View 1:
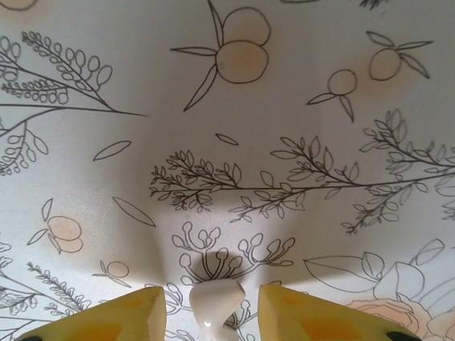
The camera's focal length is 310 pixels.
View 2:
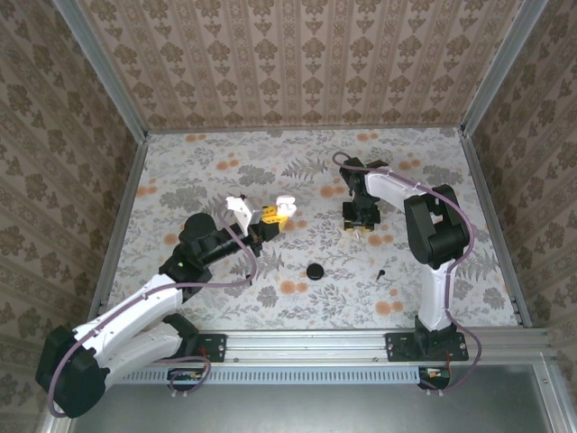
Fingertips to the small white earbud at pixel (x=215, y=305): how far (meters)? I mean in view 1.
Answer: 0.003 m
